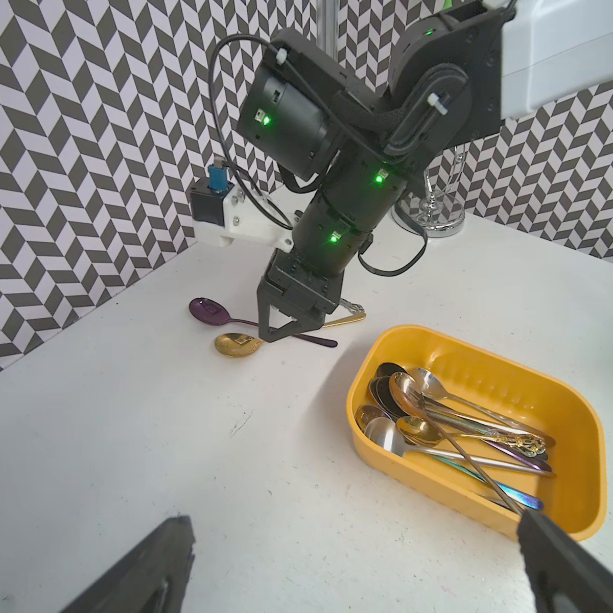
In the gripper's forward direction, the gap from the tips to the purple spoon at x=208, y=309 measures 15 in.
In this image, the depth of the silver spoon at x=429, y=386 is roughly 16 in.
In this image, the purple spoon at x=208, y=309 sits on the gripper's left.
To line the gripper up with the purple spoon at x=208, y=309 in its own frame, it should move 7 in to the left and 4 in down.
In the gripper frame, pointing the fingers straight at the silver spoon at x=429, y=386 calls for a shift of 5 in to the right and 6 in down.
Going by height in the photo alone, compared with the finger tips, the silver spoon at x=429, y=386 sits higher.
